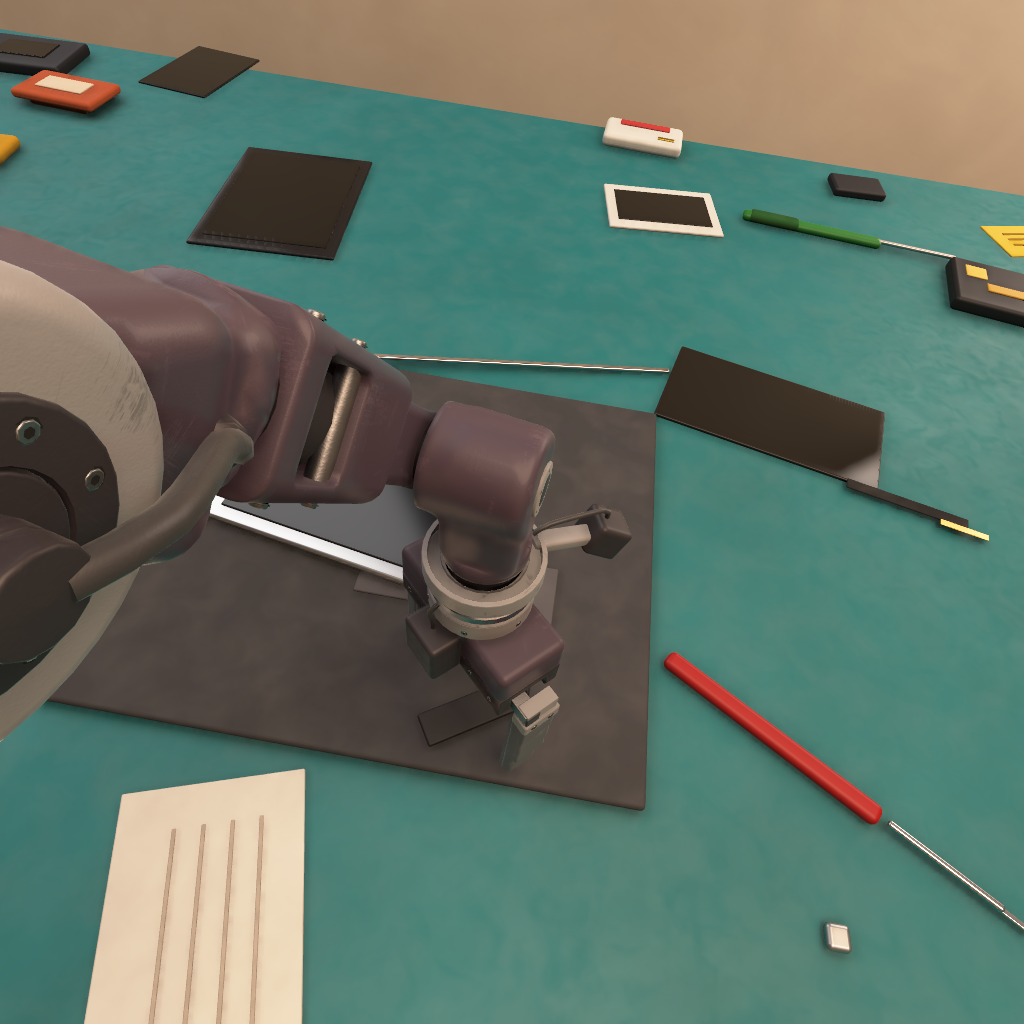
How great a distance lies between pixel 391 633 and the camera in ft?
1.906

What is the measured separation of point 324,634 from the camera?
57.5 cm

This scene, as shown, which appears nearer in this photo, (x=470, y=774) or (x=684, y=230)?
(x=470, y=774)

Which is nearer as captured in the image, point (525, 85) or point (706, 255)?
point (706, 255)

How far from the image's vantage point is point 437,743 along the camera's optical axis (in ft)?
1.722

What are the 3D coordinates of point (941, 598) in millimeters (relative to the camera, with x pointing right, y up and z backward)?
(426, -86, -667)

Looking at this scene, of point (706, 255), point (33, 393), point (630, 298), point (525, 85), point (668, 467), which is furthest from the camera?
point (525, 85)

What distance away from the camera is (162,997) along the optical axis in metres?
0.424

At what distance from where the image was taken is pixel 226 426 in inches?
5.11

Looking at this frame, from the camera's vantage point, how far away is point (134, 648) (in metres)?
0.552

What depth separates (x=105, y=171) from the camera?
100.5cm

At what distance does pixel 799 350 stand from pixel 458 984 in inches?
31.74

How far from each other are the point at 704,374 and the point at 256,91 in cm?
98.7

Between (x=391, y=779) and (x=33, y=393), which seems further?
(x=391, y=779)

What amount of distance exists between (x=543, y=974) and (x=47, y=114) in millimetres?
1390

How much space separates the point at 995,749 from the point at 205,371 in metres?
0.694

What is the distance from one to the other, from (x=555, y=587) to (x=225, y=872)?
33.7cm

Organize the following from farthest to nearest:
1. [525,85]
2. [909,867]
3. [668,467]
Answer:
[525,85], [668,467], [909,867]

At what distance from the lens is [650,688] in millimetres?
582

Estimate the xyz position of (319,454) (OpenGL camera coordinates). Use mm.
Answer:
(-57, 17, -198)

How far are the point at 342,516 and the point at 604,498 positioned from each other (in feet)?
0.862

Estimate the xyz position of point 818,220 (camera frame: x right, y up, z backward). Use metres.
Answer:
(0.505, 0.480, -1.108)

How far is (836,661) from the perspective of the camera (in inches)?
24.18
